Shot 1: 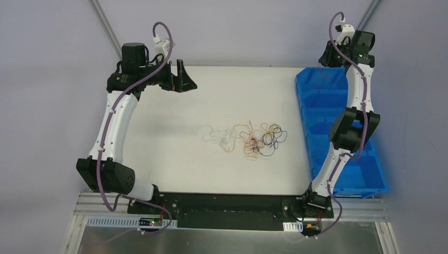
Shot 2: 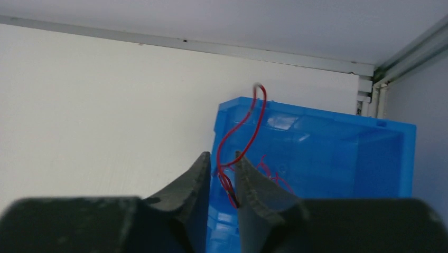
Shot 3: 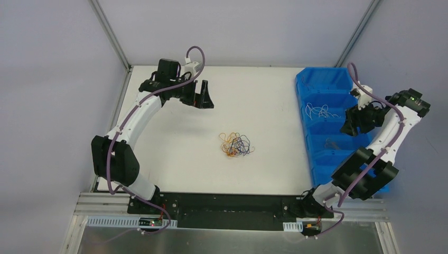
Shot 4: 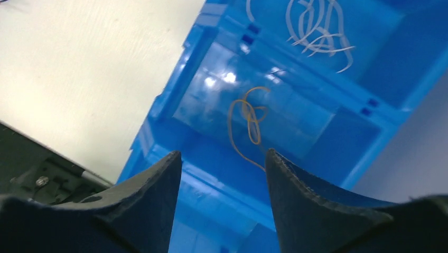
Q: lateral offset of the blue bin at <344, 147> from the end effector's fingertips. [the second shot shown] right 199 millimetres
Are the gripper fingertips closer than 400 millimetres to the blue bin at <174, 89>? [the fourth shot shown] yes
